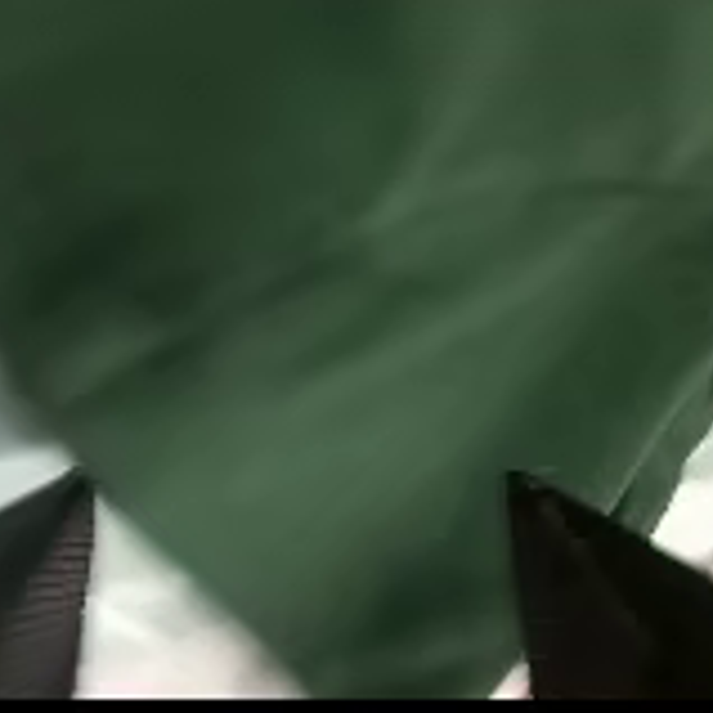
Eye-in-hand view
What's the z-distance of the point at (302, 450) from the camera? 21 cm
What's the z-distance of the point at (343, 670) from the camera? 28 cm
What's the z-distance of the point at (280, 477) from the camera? 21 cm
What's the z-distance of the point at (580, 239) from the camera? 22 cm
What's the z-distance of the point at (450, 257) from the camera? 20 cm
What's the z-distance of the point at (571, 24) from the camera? 18 cm
